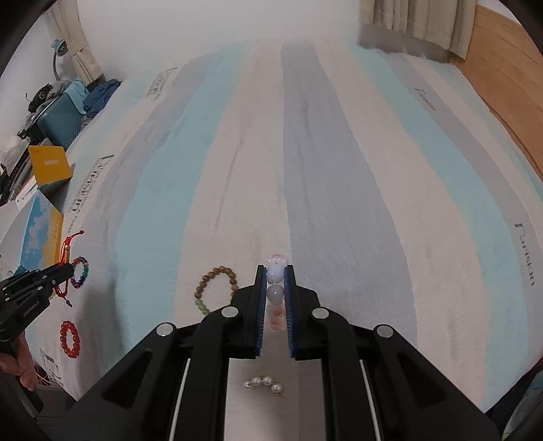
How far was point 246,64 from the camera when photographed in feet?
2.09

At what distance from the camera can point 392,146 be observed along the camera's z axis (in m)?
0.36

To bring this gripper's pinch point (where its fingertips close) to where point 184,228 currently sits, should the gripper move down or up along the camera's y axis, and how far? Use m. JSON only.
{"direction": "up", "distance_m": 0.025}

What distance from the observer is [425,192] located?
0.955 feet

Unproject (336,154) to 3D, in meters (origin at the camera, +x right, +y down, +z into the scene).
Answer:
(0.106, -0.119, 0.351)

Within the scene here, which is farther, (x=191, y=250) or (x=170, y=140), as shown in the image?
(x=170, y=140)

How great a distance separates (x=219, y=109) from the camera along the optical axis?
0.48 m

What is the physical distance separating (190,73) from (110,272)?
2.676 feet

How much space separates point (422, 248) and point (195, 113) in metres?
0.59

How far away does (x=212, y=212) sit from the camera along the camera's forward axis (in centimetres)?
30.0

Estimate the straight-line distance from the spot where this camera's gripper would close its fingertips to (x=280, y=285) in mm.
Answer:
12

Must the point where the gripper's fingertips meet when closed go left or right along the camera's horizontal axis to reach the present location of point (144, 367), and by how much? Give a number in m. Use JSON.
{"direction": "left", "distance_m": 0.043}

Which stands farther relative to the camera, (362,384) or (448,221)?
(448,221)

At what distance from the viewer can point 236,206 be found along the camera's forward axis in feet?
0.99

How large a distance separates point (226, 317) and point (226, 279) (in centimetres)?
17.9

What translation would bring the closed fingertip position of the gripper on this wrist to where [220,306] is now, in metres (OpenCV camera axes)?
(-0.067, 0.063, 0.096)

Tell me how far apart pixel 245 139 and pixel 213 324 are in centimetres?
38.8

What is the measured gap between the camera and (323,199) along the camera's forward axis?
0.30 meters

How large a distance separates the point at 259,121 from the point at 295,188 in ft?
0.72

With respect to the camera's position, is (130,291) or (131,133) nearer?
(130,291)

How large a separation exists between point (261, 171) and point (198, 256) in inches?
6.76

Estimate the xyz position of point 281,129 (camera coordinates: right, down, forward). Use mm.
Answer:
(9, -190, 407)

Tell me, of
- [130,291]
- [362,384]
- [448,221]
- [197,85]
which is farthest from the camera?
[197,85]

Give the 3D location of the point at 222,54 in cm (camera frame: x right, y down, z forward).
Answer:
(-24.9, -76.0, 70.9)

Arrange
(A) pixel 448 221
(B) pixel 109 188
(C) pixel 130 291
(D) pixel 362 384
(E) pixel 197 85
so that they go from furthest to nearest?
(E) pixel 197 85
(B) pixel 109 188
(A) pixel 448 221
(C) pixel 130 291
(D) pixel 362 384

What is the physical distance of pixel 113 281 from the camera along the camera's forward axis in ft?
0.80

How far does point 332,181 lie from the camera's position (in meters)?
0.32
